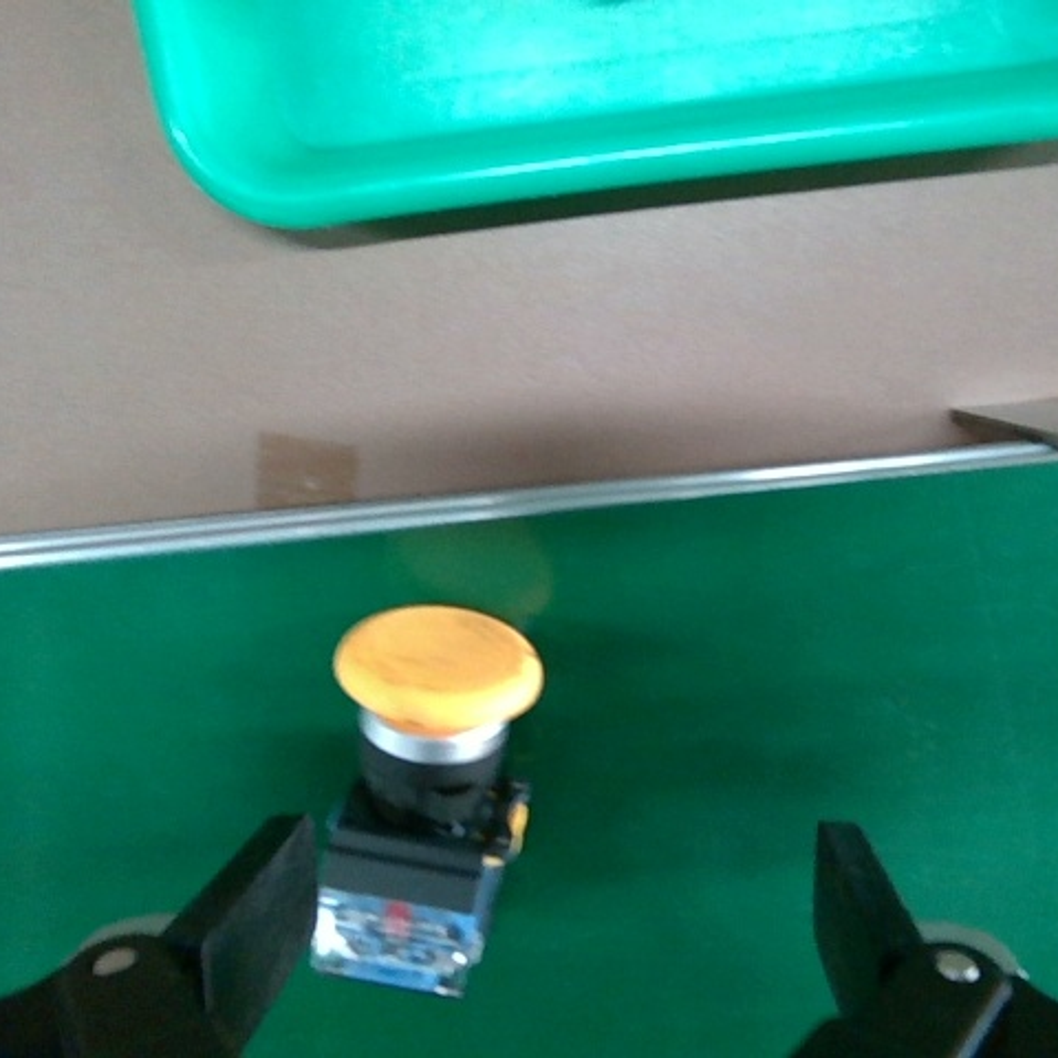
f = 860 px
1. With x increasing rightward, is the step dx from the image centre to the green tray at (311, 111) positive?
no
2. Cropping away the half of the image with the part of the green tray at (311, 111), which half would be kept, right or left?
right
